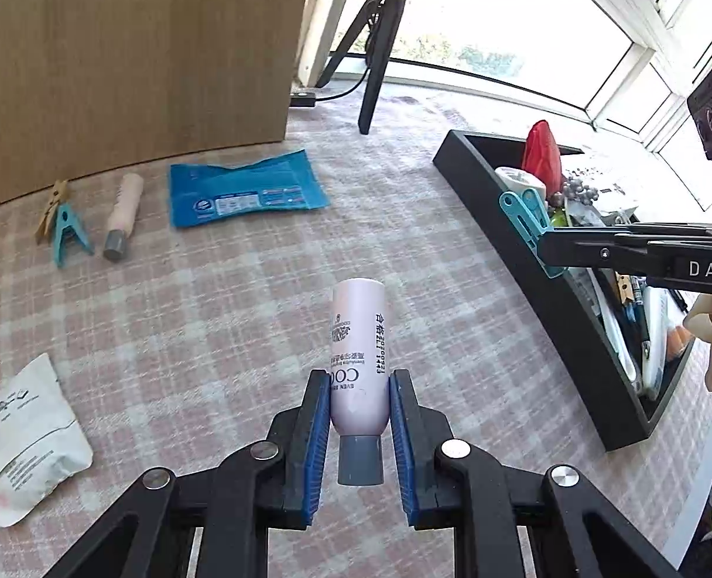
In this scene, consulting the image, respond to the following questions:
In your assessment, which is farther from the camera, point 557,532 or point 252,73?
point 252,73

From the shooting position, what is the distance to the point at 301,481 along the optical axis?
0.068 metres

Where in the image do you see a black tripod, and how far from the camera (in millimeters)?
(376, 48), 306 millimeters

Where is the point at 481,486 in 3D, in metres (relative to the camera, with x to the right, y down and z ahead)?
(0.025, 0.040, 0.061)

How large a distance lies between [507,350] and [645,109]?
1.471 m

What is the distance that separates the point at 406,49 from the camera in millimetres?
464

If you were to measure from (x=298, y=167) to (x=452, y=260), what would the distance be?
155 millimetres

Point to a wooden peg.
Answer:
(52, 209)

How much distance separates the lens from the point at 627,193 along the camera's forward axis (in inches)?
16.14

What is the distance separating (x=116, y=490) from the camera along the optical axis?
0.452ft

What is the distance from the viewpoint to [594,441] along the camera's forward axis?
0.245 metres

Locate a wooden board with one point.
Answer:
(92, 24)

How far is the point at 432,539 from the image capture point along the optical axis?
17.4cm

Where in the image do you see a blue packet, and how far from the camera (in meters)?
(244, 188), 0.267 meters

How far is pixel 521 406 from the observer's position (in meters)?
0.243

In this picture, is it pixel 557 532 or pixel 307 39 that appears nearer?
pixel 557 532

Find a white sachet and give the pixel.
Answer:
(24, 428)

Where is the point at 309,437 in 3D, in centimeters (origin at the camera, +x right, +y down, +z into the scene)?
(-1.1, 3.6, 8.1)

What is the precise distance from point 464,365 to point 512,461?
0.080 m

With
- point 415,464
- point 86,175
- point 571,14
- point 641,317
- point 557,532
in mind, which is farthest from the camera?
point 571,14

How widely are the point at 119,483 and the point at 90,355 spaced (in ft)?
0.253

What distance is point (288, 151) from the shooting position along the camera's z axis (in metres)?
0.312

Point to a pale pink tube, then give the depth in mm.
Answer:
[359,352], 113 mm
